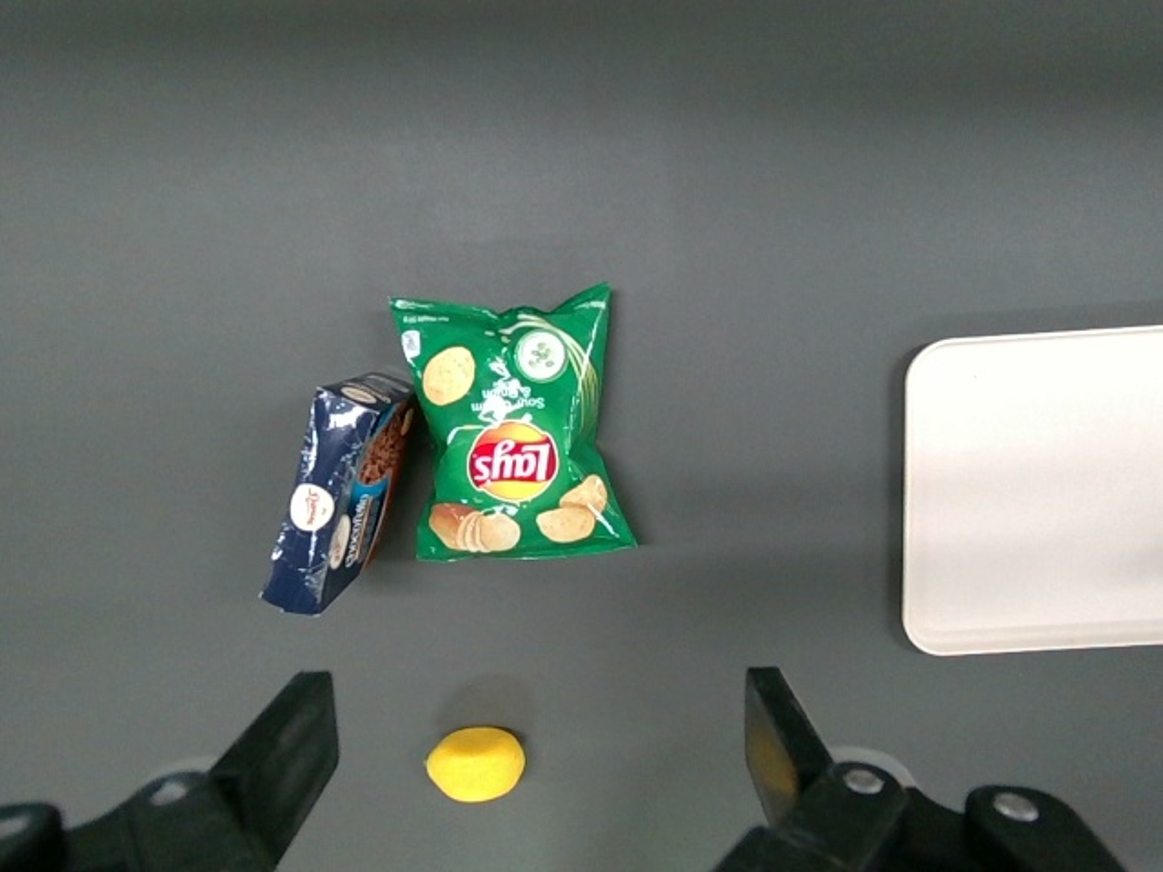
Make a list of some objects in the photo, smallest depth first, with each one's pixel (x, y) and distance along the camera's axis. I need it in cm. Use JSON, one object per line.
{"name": "dark blue box", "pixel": [351, 455], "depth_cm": 44.4}
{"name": "green chip bag", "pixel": [509, 400], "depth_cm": 49.2}
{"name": "white tray", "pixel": [1034, 462], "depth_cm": 54.8}
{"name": "yellow lemon", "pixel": [469, 763], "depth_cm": 56.0}

